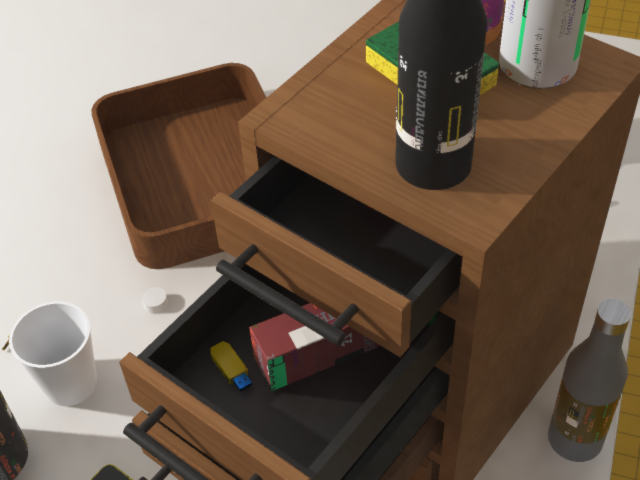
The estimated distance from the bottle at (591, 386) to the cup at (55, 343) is 60 centimetres.
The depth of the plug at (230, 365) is 85 centimetres.
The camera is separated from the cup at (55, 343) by 116 centimetres.
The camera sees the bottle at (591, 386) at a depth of 98 centimetres.
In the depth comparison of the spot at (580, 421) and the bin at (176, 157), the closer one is the spot at (580, 421).
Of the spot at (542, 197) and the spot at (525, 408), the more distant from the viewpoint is the spot at (525, 408).
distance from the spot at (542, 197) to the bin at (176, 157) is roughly 73 centimetres
